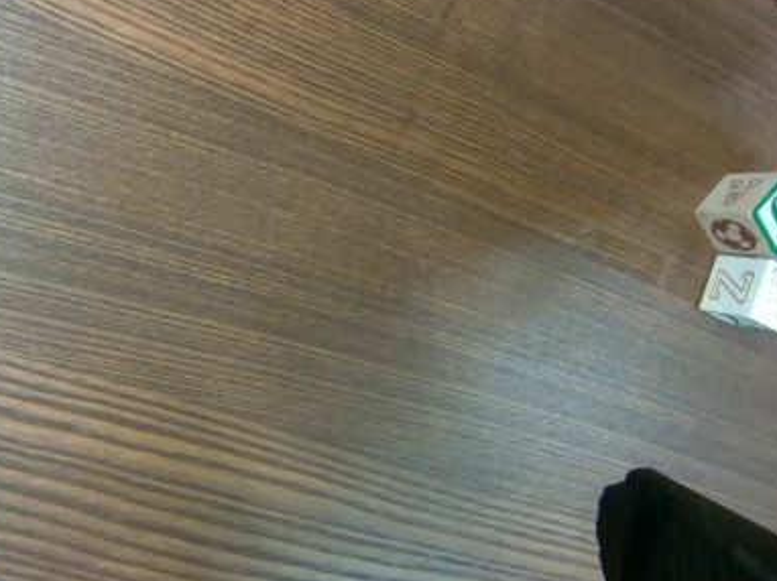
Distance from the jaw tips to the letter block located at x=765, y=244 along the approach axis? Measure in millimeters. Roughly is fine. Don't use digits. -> Two hundred twelve millimetres
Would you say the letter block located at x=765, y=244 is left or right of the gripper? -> Right
